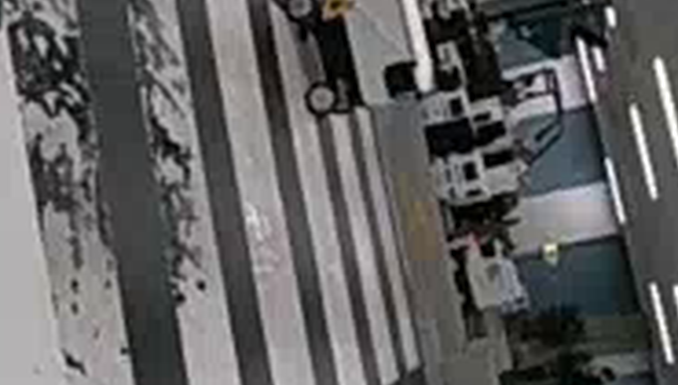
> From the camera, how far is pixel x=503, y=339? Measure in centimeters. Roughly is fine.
approximately 880 cm
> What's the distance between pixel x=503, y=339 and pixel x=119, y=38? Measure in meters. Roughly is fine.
approximately 7.12 m
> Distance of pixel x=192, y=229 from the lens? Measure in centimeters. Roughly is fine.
approximately 269 cm
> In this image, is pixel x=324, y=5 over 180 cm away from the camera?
yes
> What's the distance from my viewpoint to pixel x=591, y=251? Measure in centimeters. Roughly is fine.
approximately 1412 cm
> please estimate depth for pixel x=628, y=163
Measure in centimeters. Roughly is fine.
approximately 1209 cm
